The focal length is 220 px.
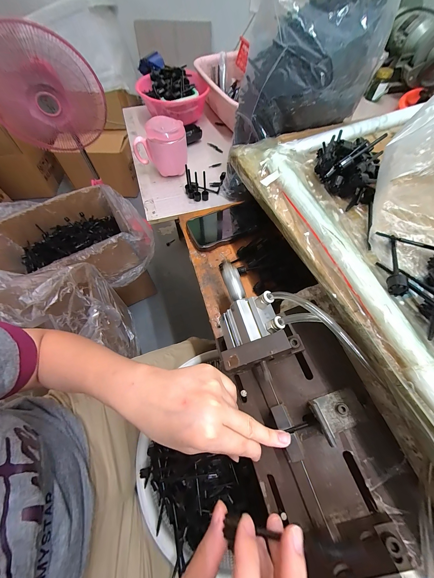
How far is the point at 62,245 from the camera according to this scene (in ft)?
2.919

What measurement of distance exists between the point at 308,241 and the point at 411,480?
0.248 metres

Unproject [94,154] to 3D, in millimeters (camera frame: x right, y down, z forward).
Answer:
(-692, -759, 1238)

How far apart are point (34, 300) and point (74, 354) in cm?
50.2

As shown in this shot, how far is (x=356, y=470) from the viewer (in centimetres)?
22.0

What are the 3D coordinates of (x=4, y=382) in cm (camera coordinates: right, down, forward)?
(-21.7, 9.6, 22.5)

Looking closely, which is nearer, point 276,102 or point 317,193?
point 317,193

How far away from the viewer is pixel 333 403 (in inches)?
9.51

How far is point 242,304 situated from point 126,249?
690 millimetres

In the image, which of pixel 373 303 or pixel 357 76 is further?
pixel 357 76

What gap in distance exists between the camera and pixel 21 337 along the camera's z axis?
0.259 metres

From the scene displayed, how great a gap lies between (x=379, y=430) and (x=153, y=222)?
0.474m

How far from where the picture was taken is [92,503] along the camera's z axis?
31.0 centimetres

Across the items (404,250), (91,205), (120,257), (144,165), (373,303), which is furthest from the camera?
(91,205)

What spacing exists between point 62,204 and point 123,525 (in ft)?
3.330

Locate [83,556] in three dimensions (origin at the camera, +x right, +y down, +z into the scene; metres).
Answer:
(-0.169, 0.339, 0.278)

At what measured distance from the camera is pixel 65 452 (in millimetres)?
299

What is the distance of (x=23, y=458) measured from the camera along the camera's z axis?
212 mm

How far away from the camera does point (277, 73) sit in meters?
0.311

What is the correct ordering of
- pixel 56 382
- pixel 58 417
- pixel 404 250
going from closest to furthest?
pixel 404 250, pixel 56 382, pixel 58 417

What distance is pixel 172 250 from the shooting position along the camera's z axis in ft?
4.295

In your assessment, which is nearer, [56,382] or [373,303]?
[373,303]

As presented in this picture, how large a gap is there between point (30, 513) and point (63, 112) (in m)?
1.018
